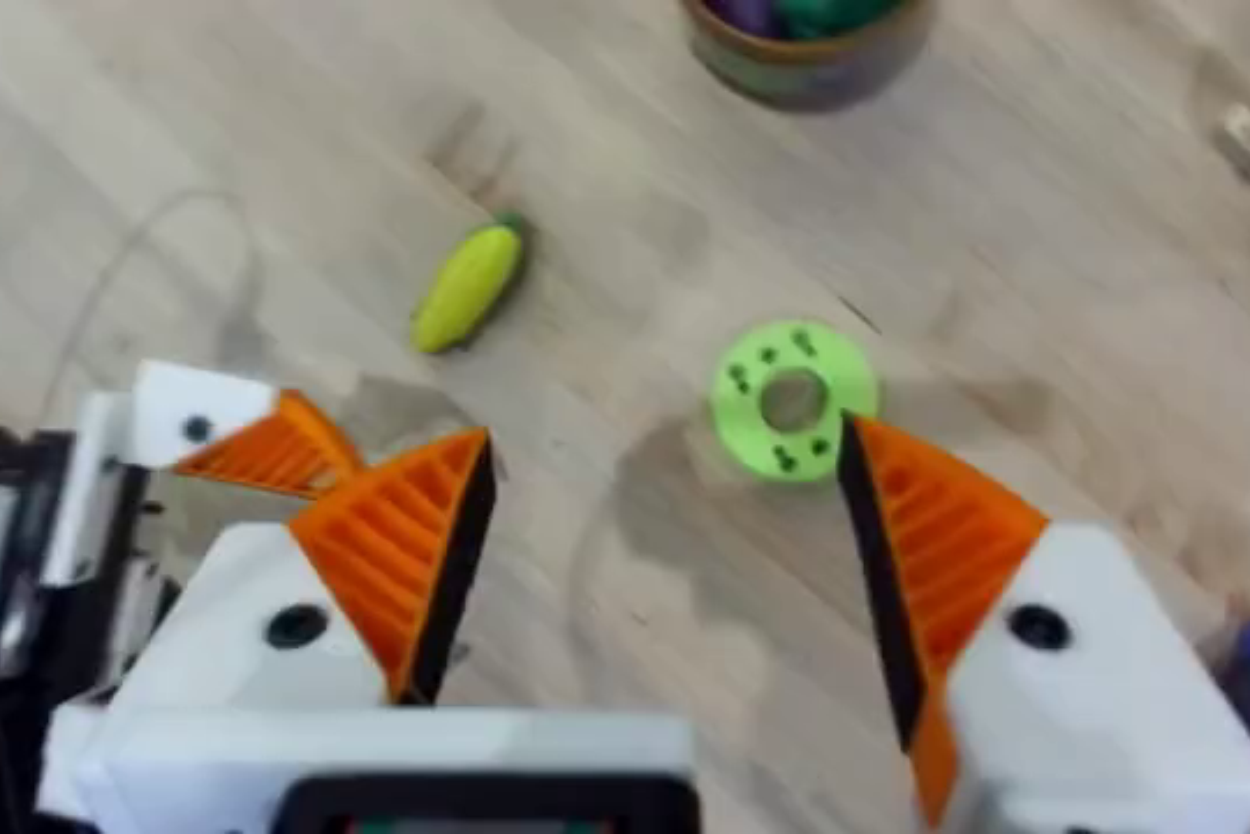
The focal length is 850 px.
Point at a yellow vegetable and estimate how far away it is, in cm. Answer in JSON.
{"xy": [480, 269], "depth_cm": 46.4}
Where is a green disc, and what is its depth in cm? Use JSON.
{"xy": [795, 360], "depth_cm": 45.6}
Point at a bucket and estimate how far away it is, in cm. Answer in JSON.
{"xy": [825, 72], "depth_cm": 42.8}
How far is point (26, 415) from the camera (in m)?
0.525
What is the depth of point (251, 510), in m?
0.511
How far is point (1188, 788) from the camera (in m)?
0.095
